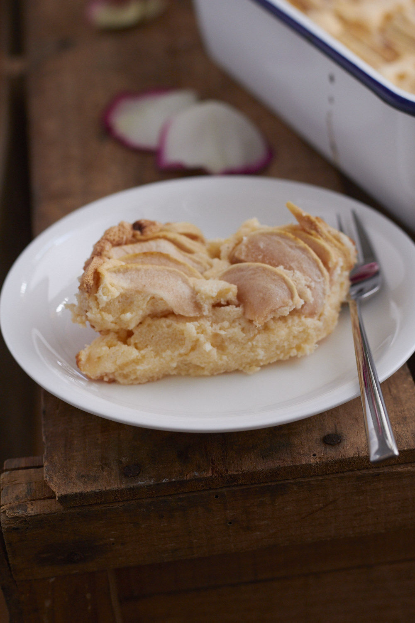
depth of the baked dessert in dish at (208,298)
Use centimeters. Number only.
41.5
longest dimension the baked dessert in dish at (208,298)
Use centimeters. Number only.
12.9
The silver fork at (362,351) is how far from the baked dessert in dish at (208,298), in centimeters? Number only.
7.5
